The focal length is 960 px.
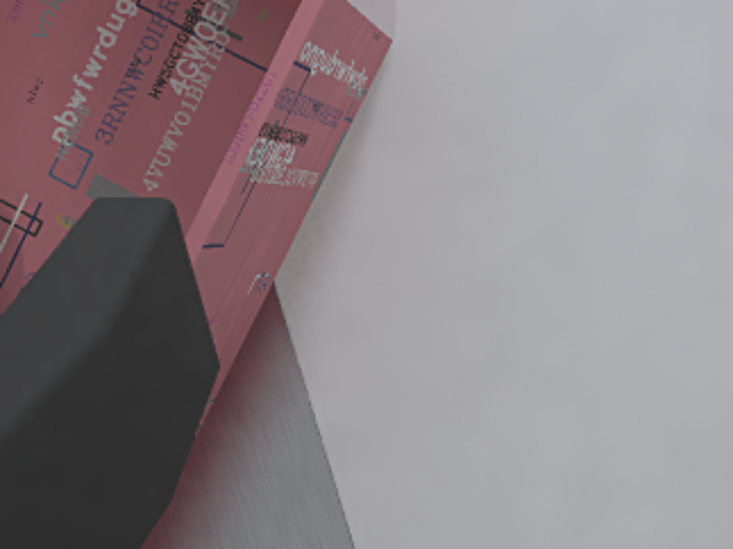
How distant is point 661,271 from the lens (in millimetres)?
298

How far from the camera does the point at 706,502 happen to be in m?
0.30

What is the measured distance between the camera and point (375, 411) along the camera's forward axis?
323mm

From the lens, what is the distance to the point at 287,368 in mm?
327

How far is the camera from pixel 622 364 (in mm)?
302
